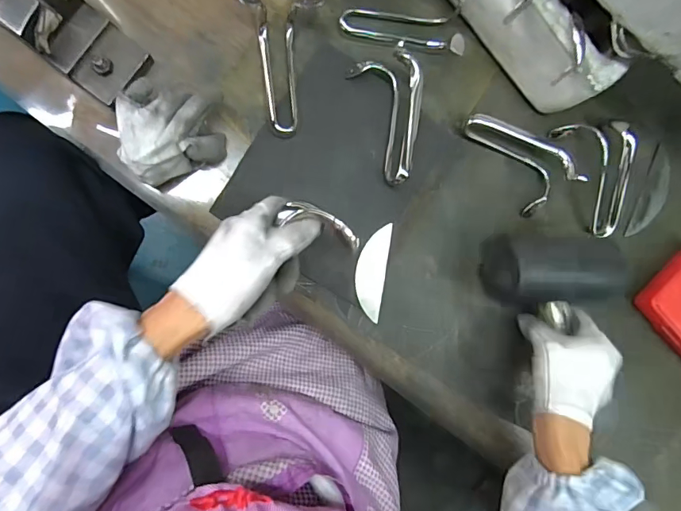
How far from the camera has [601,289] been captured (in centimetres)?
44.3

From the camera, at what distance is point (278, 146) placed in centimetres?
44.4

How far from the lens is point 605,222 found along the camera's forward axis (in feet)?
1.679

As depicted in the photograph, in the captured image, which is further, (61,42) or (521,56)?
(521,56)

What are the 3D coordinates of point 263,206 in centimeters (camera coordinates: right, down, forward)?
(-6.1, -3.8, 34.9)

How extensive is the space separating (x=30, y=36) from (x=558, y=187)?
1.715ft

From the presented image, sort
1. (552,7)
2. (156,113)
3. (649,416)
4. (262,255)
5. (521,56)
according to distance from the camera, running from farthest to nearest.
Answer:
(649,416) > (521,56) > (552,7) > (156,113) > (262,255)

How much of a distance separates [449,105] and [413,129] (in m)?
0.081

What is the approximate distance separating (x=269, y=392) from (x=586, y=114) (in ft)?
1.508

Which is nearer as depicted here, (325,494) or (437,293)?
(325,494)

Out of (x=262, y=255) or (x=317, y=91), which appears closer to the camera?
(x=262, y=255)

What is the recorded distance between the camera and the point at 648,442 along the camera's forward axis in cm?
53.9

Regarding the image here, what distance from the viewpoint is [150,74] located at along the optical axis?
16.52 inches

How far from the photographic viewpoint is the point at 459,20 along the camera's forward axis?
0.476 m

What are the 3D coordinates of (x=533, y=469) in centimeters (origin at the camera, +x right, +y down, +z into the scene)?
(16.9, 18.8, 40.7)

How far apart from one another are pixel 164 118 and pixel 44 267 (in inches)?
6.77

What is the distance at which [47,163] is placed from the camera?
378mm

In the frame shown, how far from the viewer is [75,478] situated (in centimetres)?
28.8

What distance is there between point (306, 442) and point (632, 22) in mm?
443

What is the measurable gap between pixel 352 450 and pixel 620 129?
0.432m

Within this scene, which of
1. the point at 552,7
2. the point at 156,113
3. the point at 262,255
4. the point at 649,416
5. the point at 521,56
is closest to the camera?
the point at 262,255

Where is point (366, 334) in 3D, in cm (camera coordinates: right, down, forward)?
(2.6, 8.2, 47.0)

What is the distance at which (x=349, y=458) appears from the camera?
0.460 meters
